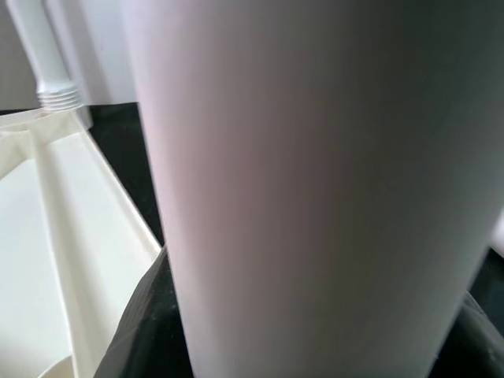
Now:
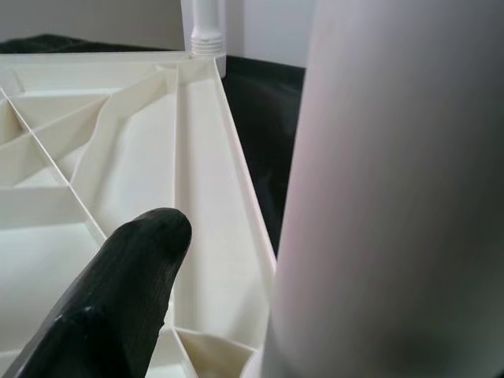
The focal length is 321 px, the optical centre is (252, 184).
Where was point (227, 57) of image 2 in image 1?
[91, 106]
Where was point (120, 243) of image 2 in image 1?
on the gripper
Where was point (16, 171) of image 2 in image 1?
out of view
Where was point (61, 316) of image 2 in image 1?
out of view
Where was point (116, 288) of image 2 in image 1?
out of view
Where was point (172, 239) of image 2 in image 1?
on the gripper
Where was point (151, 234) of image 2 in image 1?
on the gripper
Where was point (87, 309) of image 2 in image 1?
out of view
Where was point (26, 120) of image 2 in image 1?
out of view
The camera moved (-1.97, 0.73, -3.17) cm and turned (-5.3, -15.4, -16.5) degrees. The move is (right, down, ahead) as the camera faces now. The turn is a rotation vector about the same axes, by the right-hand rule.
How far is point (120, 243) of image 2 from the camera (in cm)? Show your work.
Same point in image 1: it moves with the camera, so can't triangulate
Estimated depth ≈ 7.3 cm
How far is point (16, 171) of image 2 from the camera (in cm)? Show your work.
Same point in image 1: out of view, so can't triangulate
Estimated depth ≈ 25.2 cm
